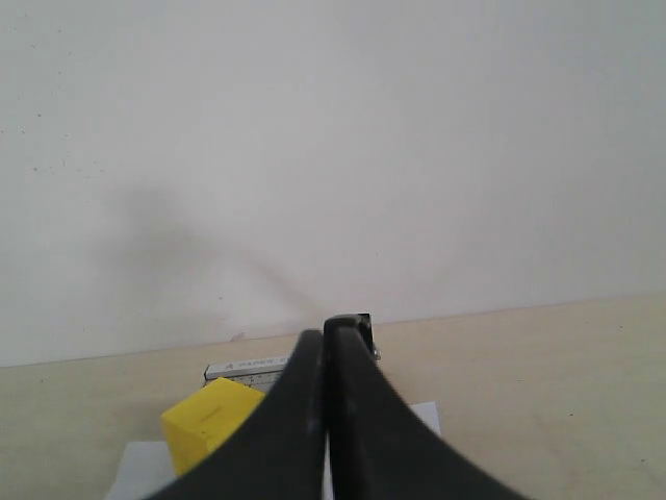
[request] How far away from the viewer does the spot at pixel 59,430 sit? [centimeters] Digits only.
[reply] 57.6
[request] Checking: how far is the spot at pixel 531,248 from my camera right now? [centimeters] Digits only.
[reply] 64.4
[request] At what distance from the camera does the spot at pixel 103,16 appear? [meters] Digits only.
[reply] 0.595
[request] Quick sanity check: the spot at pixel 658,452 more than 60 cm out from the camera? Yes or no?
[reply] no
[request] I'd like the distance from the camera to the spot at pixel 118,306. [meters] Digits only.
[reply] 0.714
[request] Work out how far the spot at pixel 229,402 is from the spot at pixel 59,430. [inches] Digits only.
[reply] 11.7
